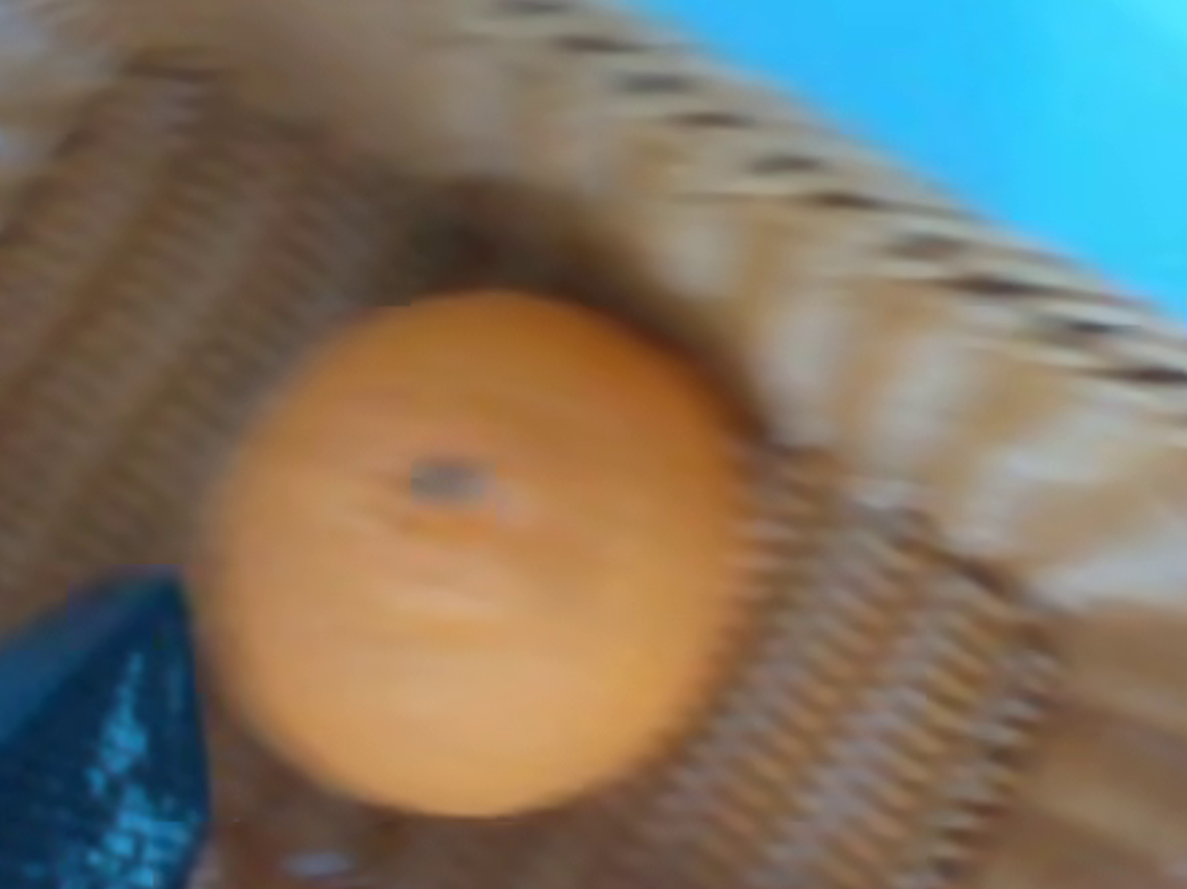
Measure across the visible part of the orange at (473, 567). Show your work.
Real size ~ 8.5 cm
Opposite edges: (456, 818), (492, 292)
Size in the image = sqrt((492 - 456)**2 + (818 - 292)**2) = 527 px
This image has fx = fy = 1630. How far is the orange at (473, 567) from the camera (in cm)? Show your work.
Distance = focal length * real size / size in the image = 1630 * 8.5 / 527 = 26.3 cm
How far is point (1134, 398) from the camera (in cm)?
24.2
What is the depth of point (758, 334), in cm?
29.2
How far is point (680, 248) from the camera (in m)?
0.281
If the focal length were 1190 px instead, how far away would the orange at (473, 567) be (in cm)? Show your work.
Distance = focal length * real size / size in the image = 1190 * 8.5 / 527 = 19.2 cm
